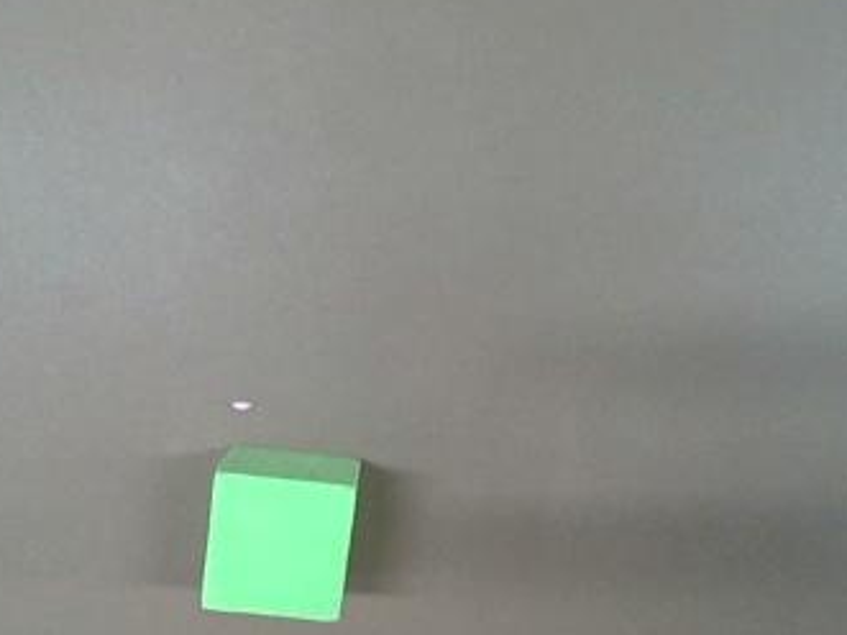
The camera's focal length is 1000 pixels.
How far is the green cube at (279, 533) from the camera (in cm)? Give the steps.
Physical size ≈ 7.4 cm
Endpoints: (271, 616), (289, 451)
Apparent size = sqrt((289 - 271)^2 + (616 - 451)^2) = 166 px
Depth = focal length * physical size / apparent size = 1000 * 7.4 / 166 = 44.6 cm
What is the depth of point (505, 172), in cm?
44.0
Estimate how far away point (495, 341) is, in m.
0.452
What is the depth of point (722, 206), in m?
0.434
